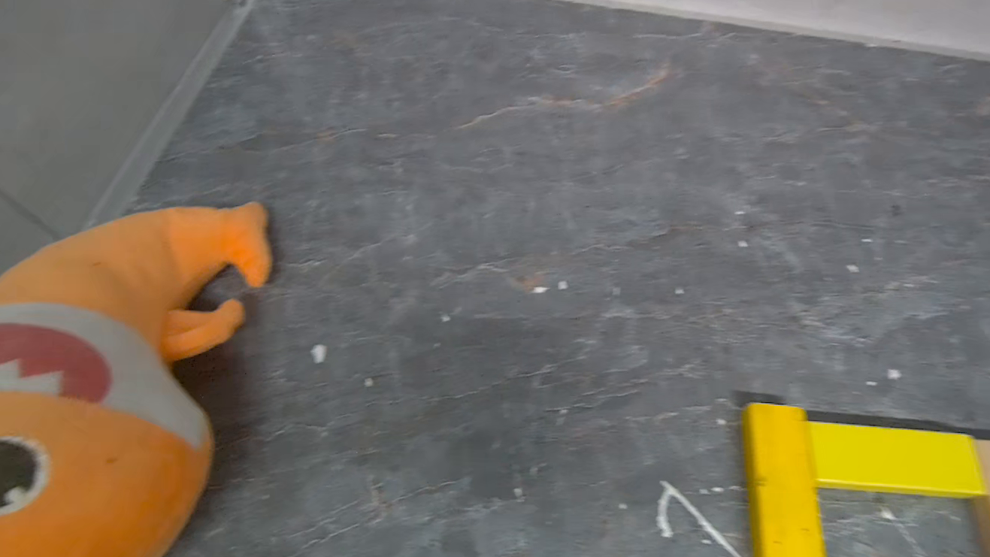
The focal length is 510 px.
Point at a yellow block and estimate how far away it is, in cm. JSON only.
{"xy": [893, 460], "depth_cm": 25.7}
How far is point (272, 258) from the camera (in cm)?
30.8
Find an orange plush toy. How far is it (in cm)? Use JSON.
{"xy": [31, 444], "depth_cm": 17.5}
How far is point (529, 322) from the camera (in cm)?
29.8
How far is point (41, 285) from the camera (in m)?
0.214
